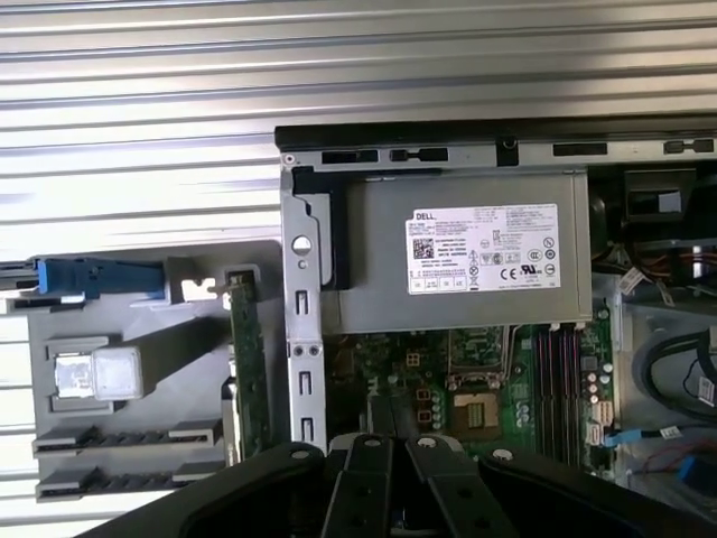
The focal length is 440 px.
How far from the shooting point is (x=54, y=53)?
37.6 cm

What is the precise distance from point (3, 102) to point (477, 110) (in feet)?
1.333

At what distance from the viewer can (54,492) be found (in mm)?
352

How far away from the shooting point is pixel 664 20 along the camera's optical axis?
14.59 inches

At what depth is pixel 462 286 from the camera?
0.224 m

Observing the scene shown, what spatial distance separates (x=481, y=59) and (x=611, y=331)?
25.7 cm

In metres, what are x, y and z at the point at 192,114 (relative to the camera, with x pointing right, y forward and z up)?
(-0.143, 0.377, 0.136)

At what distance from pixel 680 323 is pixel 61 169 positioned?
0.547 metres

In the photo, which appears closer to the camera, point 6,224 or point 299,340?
point 299,340

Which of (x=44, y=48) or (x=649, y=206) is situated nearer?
(x=649, y=206)

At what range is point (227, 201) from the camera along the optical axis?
0.378 metres

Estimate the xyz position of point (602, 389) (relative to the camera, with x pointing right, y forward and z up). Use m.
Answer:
(0.204, 0.369, -0.097)

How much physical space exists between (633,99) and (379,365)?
31.3 centimetres

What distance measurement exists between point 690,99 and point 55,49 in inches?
21.42

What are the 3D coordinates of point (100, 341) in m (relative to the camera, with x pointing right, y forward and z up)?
(-0.213, 0.362, -0.056)

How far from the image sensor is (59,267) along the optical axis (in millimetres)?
221

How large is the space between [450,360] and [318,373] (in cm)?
18.6

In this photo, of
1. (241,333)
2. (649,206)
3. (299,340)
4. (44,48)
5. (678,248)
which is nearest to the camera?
(299,340)

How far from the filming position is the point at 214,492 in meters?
0.090

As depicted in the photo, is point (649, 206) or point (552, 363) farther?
point (552, 363)

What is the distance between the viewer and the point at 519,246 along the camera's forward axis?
224mm

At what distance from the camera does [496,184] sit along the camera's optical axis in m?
0.224

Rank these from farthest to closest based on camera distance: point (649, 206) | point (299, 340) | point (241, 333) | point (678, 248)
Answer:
point (678, 248) > point (241, 333) > point (649, 206) > point (299, 340)
